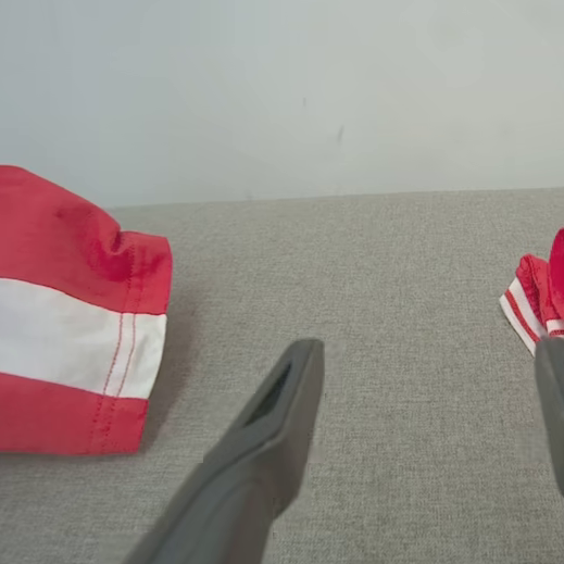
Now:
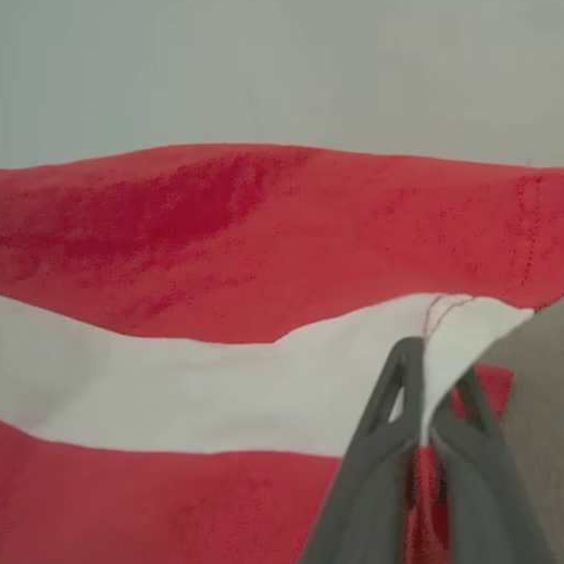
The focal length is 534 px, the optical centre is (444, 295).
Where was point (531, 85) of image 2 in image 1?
[275, 75]
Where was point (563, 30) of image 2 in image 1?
[296, 36]
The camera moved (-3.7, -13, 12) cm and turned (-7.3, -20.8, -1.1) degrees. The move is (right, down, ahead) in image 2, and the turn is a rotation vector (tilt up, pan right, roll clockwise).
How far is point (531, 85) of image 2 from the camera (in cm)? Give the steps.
In image 1: (275, 75)
Lens distortion: small
Corrected for the turn = (275, 75) rotated by (7.3, 20.8, 1.1) degrees = (475, 1)
Shift in y = 1 - 85 = -84 px
Pixels from centre = 1 - 295 = -294 px
Depth = (focal length * move down - pixels from centre * move ahead) / shift = (534 * (-13) - (-294) * 12) / (-84) = (-6942 - (-3528)) / (-84) = -3414 / (-84) = 40.6 cm
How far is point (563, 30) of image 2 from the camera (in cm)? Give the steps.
In image 1: (296, 36)
Lens distortion: small
Corrected for the turn = (296, 36) rotated by (7.3, 20.8, 1.1) degrees = (496, -45)
Shift in y = -45 - 30 = -75 px
Pixels from centre = -45 - 295 = -340 px
Depth = (focal length * move down - pixels from centre * move ahead) / shift = (534 * (-13) - (-340) * 12) / (-75) = (-6942 - (-4080)) / (-75) = -2862 / (-75) = 38.2 cm
